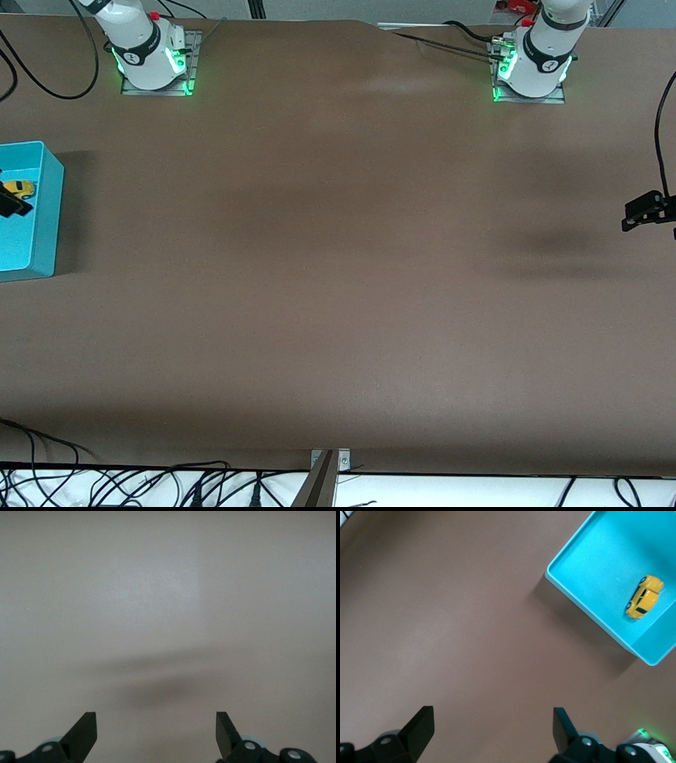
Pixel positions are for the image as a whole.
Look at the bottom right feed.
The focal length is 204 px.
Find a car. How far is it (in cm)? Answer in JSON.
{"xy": [644, 597], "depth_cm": 47.7}
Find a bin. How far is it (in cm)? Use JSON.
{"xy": [586, 589], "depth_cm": 50.8}
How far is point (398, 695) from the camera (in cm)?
56.4
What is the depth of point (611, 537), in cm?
48.1
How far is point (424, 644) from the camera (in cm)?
53.3
